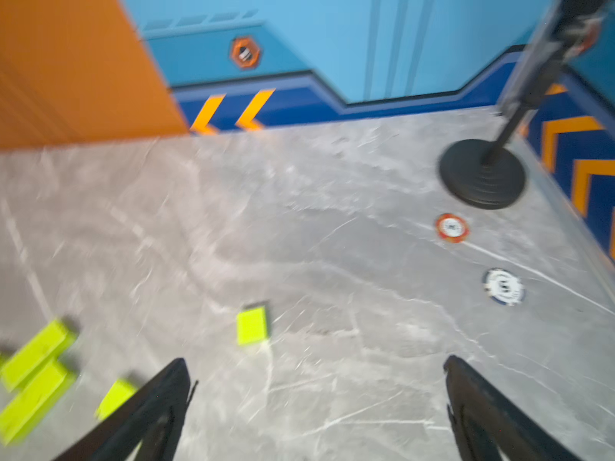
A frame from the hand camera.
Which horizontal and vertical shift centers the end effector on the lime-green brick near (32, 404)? 28.4 centimetres to the left and 17.4 centimetres down
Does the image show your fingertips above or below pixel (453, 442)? above
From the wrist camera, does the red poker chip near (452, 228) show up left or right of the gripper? right
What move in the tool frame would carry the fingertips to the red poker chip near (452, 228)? 17.4 centimetres to the right, 6.6 centimetres down and 24.1 centimetres forward
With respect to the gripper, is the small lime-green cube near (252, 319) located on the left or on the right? left
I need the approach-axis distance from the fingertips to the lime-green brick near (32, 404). roughly 9.0 centimetres
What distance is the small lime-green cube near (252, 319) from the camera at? roughly 28.1 centimetres
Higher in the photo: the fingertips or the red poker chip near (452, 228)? the red poker chip near (452, 228)
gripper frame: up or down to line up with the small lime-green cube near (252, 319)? down
